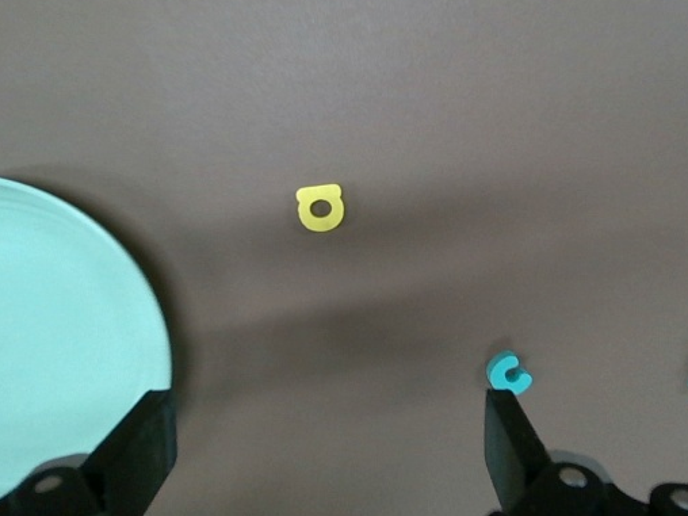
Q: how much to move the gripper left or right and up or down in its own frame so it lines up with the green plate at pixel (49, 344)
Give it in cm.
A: Left 16.2 cm / down 2.6 cm
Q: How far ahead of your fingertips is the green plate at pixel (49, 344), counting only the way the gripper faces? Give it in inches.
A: Approximately 4.7 in
